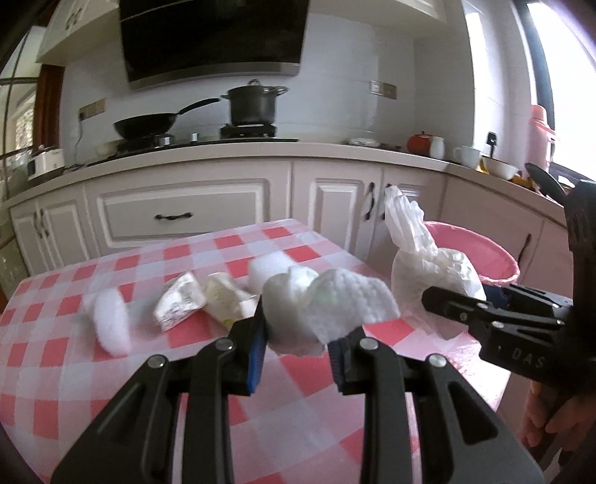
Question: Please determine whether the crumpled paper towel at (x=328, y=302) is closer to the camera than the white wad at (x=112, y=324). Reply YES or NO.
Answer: YES

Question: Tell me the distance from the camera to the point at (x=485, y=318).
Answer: Approximately 0.091 m

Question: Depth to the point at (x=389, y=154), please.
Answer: Approximately 0.635 m

